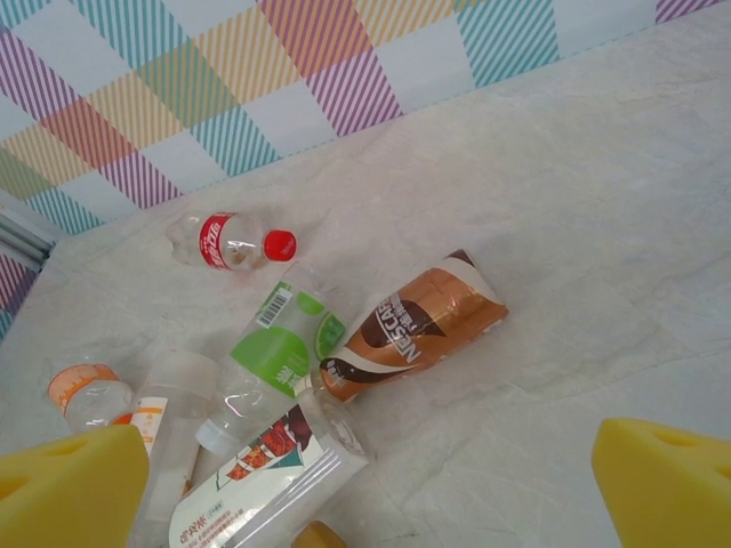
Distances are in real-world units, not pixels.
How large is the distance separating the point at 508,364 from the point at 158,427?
269 millimetres

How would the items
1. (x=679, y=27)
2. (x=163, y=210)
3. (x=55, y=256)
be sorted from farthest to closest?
(x=55, y=256) > (x=163, y=210) > (x=679, y=27)

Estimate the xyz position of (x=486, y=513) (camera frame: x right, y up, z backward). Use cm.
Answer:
(7.5, -14.3, -26.7)

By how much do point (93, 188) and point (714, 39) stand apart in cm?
76.5

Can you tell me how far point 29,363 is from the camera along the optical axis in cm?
58.3

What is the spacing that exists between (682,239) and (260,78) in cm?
43.8

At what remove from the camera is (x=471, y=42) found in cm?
46.0

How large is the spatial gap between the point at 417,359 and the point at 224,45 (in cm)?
39.8

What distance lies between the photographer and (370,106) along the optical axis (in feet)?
1.734

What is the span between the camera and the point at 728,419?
24.1 centimetres

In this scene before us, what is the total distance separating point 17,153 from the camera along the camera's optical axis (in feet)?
2.040

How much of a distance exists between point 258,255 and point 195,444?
0.181 meters

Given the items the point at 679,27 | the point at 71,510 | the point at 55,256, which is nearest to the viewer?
the point at 71,510

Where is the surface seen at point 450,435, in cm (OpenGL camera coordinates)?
(6.1, -10.8, -30.0)

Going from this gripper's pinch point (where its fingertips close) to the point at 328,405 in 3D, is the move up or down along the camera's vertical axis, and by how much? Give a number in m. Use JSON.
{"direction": "down", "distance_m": 0.048}

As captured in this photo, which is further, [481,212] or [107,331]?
[107,331]

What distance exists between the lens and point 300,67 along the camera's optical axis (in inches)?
19.46

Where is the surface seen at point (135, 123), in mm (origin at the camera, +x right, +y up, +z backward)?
(-287, 194, -569)

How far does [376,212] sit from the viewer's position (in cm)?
44.8

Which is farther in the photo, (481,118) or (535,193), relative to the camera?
(481,118)

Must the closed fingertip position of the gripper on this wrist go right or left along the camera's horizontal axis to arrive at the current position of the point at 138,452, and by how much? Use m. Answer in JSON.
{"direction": "left", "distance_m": 0.047}

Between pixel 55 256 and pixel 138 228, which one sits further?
pixel 55 256

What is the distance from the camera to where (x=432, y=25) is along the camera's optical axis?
44.9 cm

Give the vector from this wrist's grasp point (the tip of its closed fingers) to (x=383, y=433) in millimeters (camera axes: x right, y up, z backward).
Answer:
(15, -78, -229)

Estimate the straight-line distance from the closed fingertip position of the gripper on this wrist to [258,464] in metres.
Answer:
0.209

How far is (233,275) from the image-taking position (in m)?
0.493

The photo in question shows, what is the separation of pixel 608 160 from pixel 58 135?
2.136 feet
